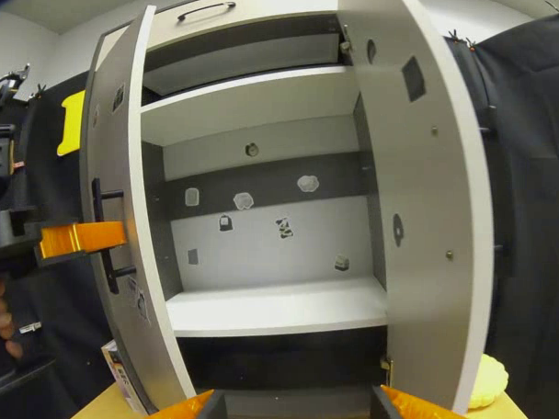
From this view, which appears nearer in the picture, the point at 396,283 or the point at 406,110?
the point at 406,110

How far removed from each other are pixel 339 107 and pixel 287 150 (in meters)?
0.166

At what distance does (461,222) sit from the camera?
0.155 metres

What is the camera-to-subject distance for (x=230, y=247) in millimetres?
706

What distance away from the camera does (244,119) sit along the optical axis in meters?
0.636

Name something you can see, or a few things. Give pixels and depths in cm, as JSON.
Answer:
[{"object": "cabinet", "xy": [273, 200], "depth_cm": 68.9}, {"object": "shelves", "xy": [273, 306], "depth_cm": 53.4}]

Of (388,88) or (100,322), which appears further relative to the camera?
(100,322)

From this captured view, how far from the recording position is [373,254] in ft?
2.066

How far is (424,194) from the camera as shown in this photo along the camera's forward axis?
0.716ft

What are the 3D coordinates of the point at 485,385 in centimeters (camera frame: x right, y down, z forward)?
(42.9, 38.4, 38.8)

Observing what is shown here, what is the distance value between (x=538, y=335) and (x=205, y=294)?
1022mm

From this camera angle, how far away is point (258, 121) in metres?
0.658

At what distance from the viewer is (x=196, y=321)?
49.0 cm

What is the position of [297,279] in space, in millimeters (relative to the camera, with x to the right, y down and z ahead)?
(43, 189, 681)

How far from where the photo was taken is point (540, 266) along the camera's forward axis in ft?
2.072

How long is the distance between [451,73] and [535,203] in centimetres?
87.4

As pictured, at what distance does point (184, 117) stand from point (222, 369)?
637 millimetres

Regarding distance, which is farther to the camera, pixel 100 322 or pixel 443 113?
pixel 100 322
